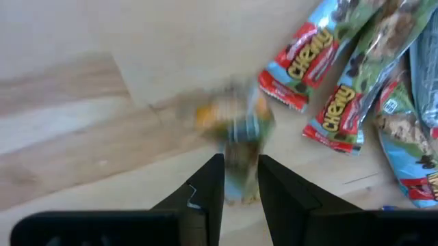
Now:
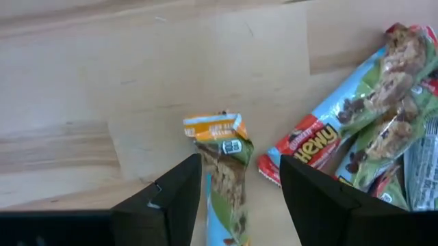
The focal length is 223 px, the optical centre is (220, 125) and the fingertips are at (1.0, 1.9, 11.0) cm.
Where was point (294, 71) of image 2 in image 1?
out of view
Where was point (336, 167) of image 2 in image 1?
[338, 77]
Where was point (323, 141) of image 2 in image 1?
[319, 45]
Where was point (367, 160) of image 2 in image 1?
[367, 62]
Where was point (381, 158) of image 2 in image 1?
[382, 58]
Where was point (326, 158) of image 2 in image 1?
[325, 64]
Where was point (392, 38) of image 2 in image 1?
out of view
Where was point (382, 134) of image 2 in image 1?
[381, 31]
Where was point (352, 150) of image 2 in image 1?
[353, 56]
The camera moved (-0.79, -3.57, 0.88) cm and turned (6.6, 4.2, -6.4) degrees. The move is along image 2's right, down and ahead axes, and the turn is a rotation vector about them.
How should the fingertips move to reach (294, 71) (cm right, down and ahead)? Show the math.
In image 1: out of view, so can't triangulate
Depth by eye ≈ 13.7 cm
Right of the camera = (x - centre x) · depth / focal length = (294 - 220) · 13.7 / 223 = 4.5 cm
Down from the camera = (y - centre y) · depth / focal length = (71 - 125) · 13.7 / 223 = -3.3 cm
From the fingertips = (right, down, depth) - fingertips = (4.5, -3.3, 13.7) - (1.0, 1.9, 11.0) = (3.5, -5.2, 2.7) cm
If I closed now, would that point be between the fingertips? no
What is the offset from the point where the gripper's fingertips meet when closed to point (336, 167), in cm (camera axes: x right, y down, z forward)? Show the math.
In image 1: (338, 77)
Lens distortion: small
With the camera's turn undone = (338, 77) rotated by (-6.6, -4.2, 6.4) degrees = (319, 116)
Parallax in y = 116 - 167 = -51 px
Pixels from centre = 116 - 125 = -9 px
Depth = (focal length · move down - pixels from centre · move ahead) / parallax = (223 · (-3.57) - (-9) · 0.88) / (-51) = (-796.11 - (-7.92)) / (-51) = -788.19 / (-51) = 15.5 cm
Right of the camera = (x - centre x) · depth / focal length = (336 - 220) · 15.5 / 223 = 8.1 cm
Down from the camera = (y - centre y) · depth / focal length = (167 - 125) · 15.5 / 223 = 2.9 cm
From the fingertips = (right, down, depth) - fingertips = (8.1, 2.9, 15.5) - (1.0, 1.9, 11.0) = (7.1, 1.0, 4.5) cm
If I closed now, would that point be between the fingertips? no
